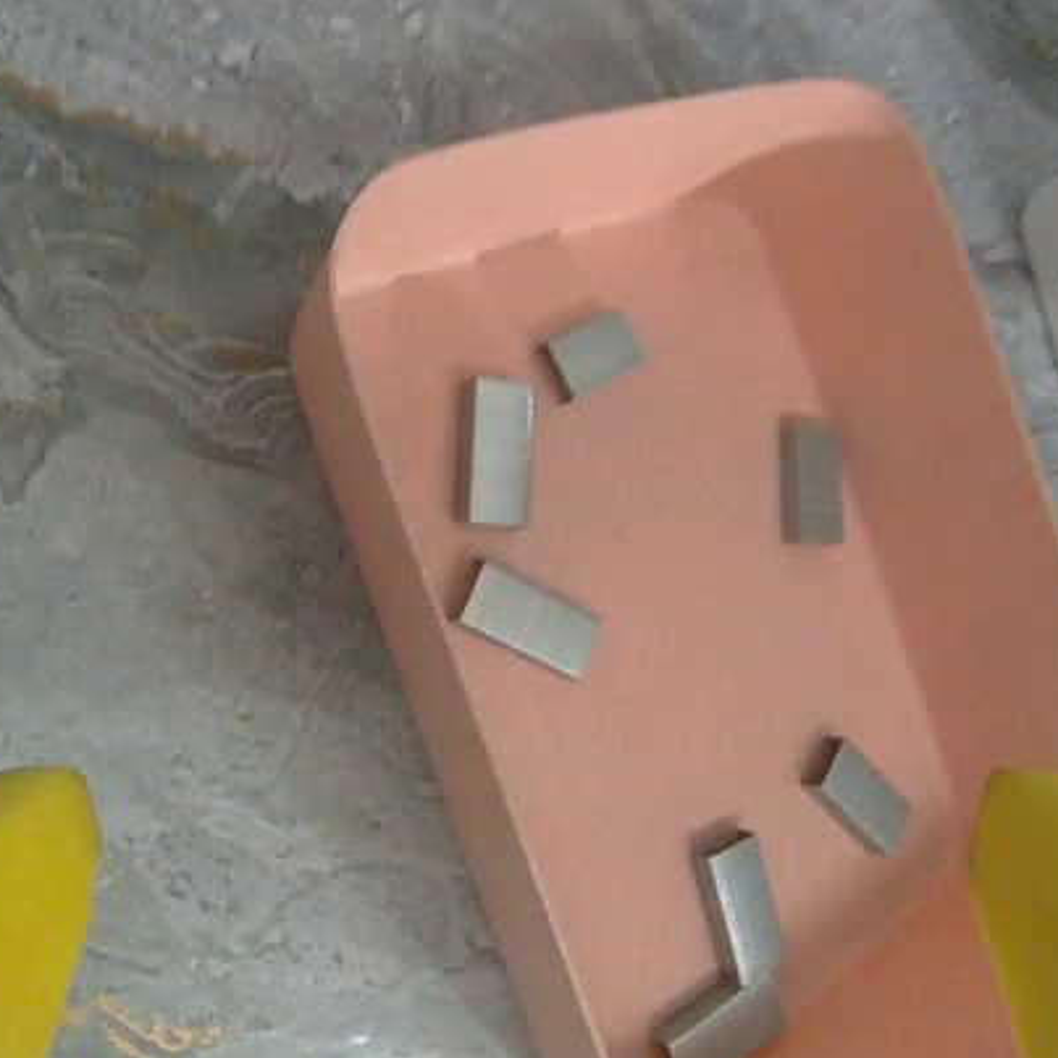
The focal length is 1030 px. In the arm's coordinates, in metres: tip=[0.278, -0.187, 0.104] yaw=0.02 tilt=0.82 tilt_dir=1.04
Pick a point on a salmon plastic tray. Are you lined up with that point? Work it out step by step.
Salmon plastic tray: pixel (765, 229)
Where the gripper would land, going straight down: (272, 759)
Gap right in the picture ≈ 0.102 m
Gap up in the picture ≈ 0.111 m
Picture right, in the arm's axes = (cos(yaw), sin(yaw)) = (cos(0.02), sin(0.02)) = (1.000, 0.020)
Picture up, in the arm's axes = (-sin(yaw), cos(yaw)) = (-0.020, 1.000)
Move = gap right × picture right + gap up × picture up = 0.102 × (1.000, 0.020) + 0.111 × (-0.020, 1.000) = (0.100, 0.113) m
Goal = tip + move = (0.278, -0.187) + (0.100, 0.113) = (0.378, -0.074) m
Distance to move = √(0.100² + 0.113²) = 0.151 m
Lined up (within 0.02 m)? 0.151 ≥ 0.02, so no
